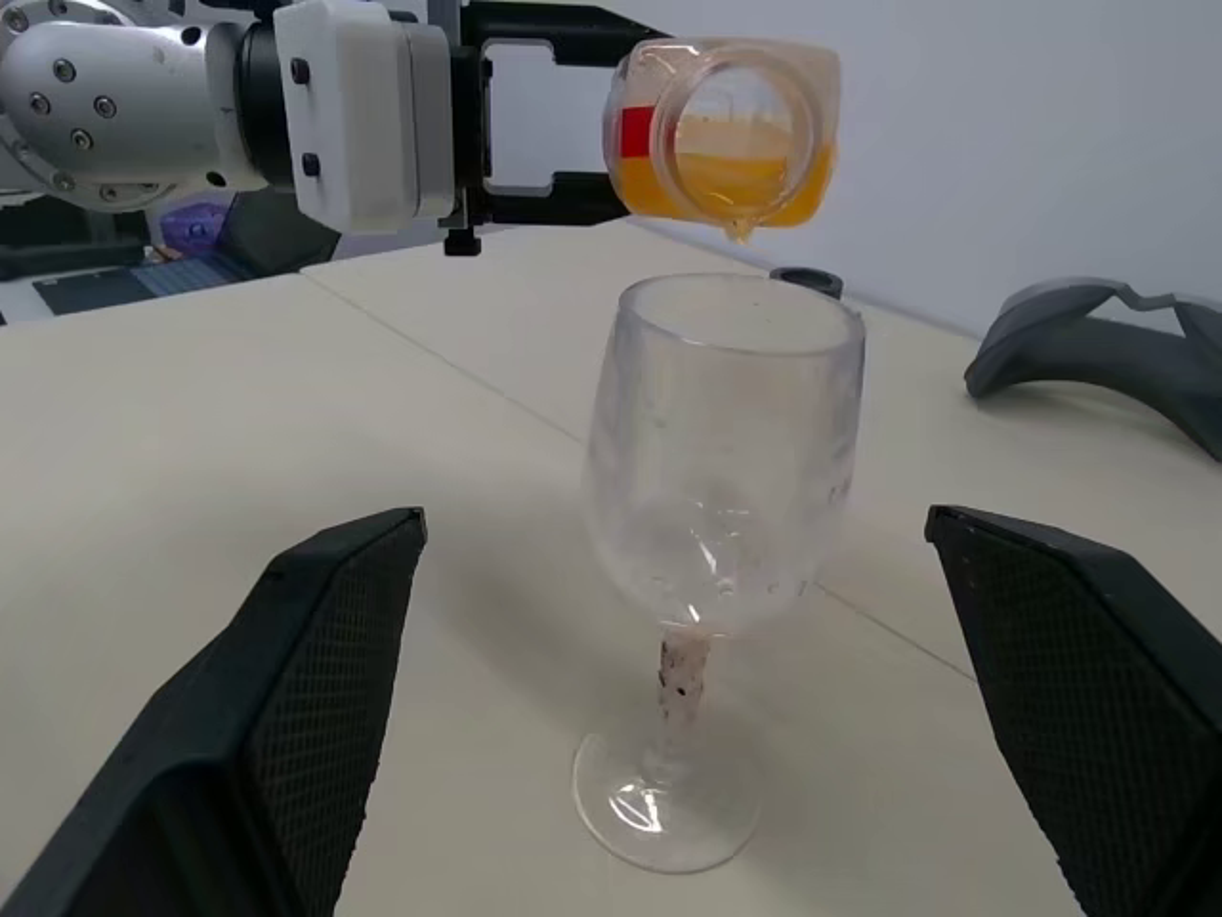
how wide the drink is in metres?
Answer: 0.054 m.
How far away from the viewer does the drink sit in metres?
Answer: 0.172 m.
